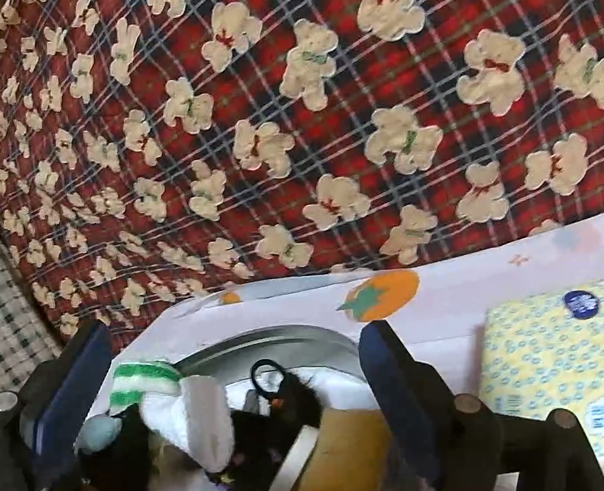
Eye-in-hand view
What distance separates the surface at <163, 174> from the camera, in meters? approx. 0.468 m
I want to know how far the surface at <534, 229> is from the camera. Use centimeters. approx. 35.3 cm
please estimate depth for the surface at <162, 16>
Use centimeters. approx. 33.9 cm
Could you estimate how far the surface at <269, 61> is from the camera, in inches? approx. 13.3 in
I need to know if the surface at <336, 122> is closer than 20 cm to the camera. no
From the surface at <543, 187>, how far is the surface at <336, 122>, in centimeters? approx. 22.5 cm
